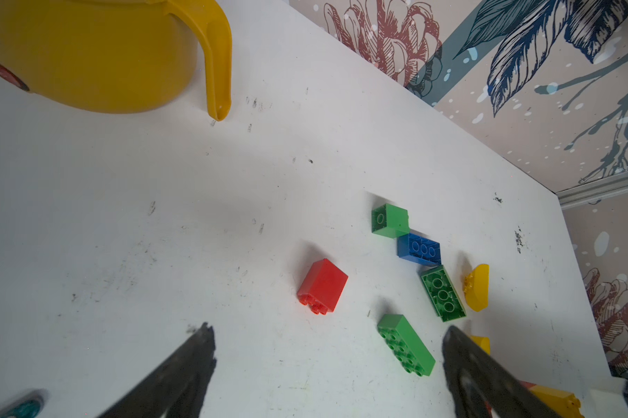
In the camera picture, the vertical way to aim at the yellow pot at (106, 55) is up.
Moving straight along its axis, the tool tip reaches the level of the yellow pot at (106, 55) after 12.7 centimetres.
Centering the tool tip on the blue brick at (420, 250) calls for a sideways translation of 13.1 centimetres right.
The separation between the fingertips and the long green brick at (396, 331) measures 19.6 centimetres.
The horizontal offset in the image from the tool tip to the yellow pot at (106, 55) is 15.3 centimetres left.
